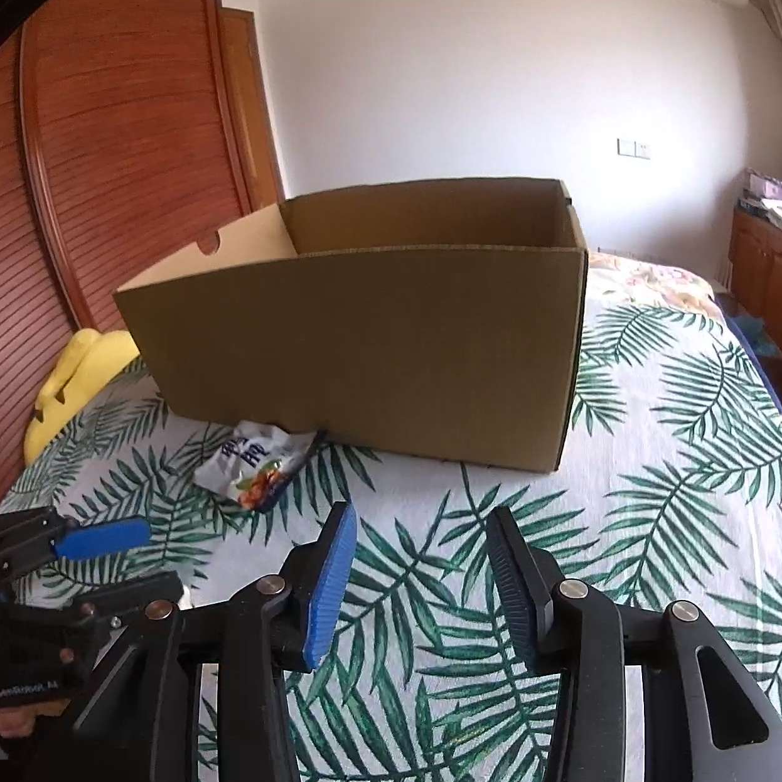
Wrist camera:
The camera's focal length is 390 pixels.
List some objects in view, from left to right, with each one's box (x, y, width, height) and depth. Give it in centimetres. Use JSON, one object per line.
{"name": "brown cardboard box", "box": [115, 178, 472, 294], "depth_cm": 15.3}
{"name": "snack packet", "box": [193, 421, 131, 91], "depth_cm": 20.4}

